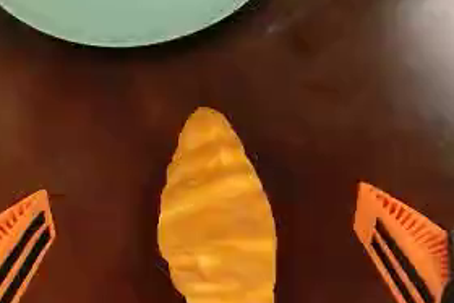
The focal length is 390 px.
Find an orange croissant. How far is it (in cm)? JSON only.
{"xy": [218, 238], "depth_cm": 20.6}
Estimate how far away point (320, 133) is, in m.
0.263
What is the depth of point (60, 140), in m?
0.263
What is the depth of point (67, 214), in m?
0.252
